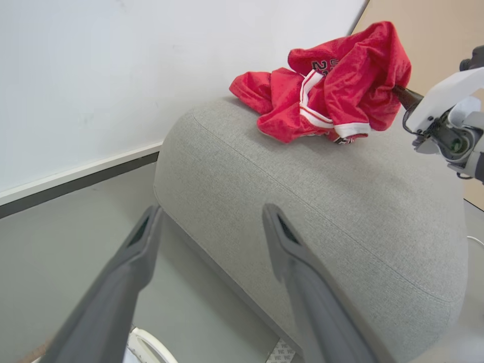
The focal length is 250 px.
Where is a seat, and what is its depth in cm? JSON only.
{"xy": [312, 192], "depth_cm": 37.0}
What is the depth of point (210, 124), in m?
0.447
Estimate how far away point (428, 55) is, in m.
1.155
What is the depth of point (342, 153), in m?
0.429
